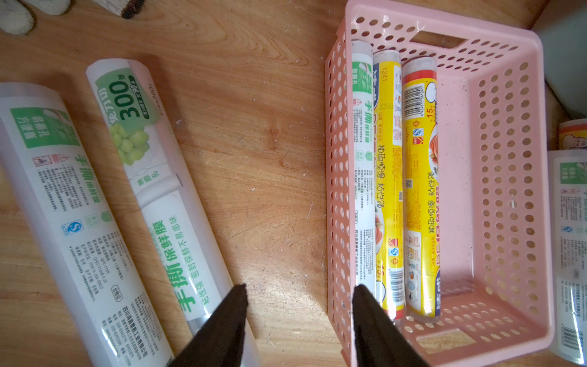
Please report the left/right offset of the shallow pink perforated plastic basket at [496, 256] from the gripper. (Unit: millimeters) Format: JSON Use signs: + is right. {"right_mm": 280}
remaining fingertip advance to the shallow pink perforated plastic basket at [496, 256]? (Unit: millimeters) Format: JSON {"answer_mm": 147}
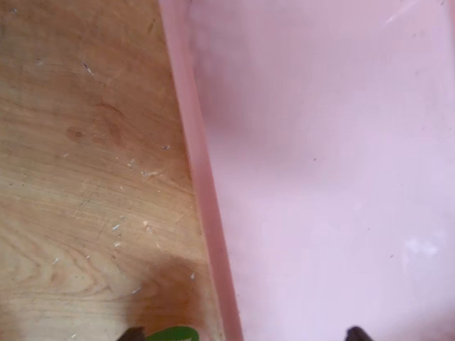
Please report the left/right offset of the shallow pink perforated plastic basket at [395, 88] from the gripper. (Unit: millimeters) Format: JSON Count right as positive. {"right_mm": 124}
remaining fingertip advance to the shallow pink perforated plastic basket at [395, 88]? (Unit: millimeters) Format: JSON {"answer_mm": 165}
